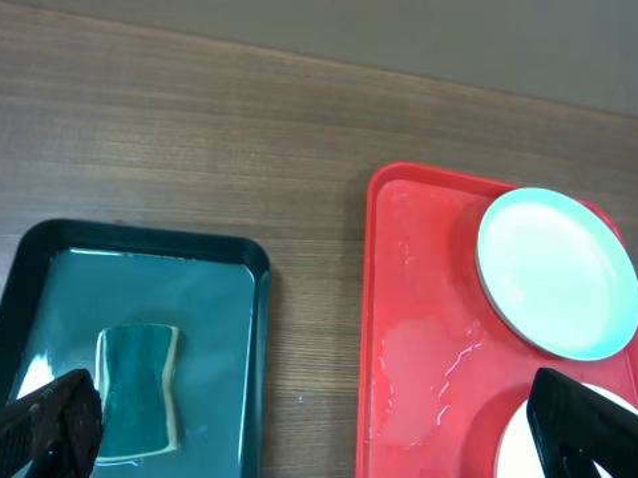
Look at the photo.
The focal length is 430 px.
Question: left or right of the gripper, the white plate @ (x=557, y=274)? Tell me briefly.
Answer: Going by the photo, right.

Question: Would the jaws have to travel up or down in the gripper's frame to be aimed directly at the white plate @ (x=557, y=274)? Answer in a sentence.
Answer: Move down.

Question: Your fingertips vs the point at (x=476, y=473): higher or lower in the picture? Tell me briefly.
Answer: The fingertips are higher in the picture.

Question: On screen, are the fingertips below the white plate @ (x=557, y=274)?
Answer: Yes.

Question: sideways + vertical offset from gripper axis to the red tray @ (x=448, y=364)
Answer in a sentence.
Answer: Shift 12.0 cm right and 19.7 cm down.

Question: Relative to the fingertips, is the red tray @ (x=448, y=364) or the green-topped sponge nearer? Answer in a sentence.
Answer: The green-topped sponge is closer.

